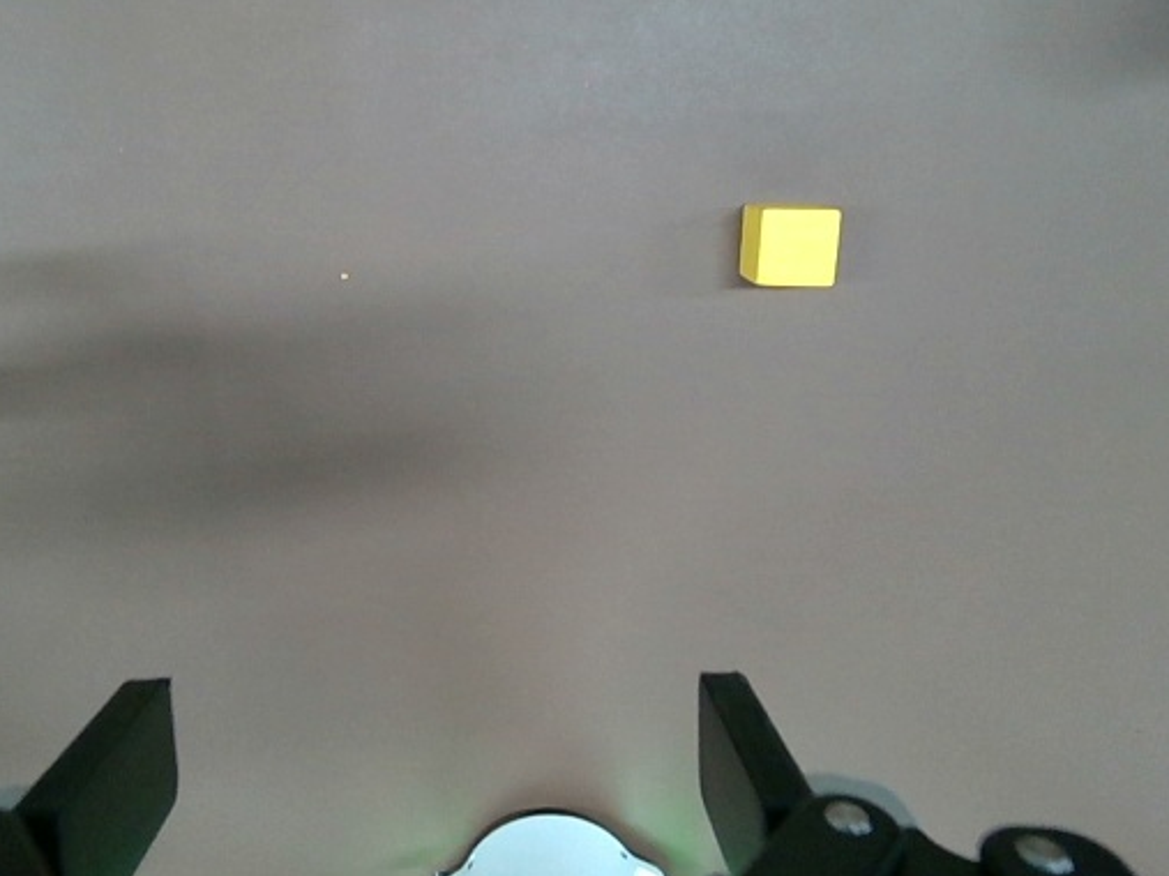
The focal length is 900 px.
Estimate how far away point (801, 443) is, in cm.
63.9
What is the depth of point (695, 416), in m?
0.635
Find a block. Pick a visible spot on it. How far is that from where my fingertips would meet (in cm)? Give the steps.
Where the fingertips would meet: pixel (438, 692), depth ≈ 16.4 cm
Block: pixel (794, 245), depth ≈ 55.9 cm
Forward = object depth − fingertip depth = 55.9 − 16.4 = 39.5 cm
Right of the fingertips ≈ 19.8 cm
Down from the fingertips ≈ -13.7 cm
Straight-line distance = √(forward² + right² + down²) = √(39.5² + 19.8² + (-13.7)²) = 46.3 cm
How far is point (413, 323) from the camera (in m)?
0.623
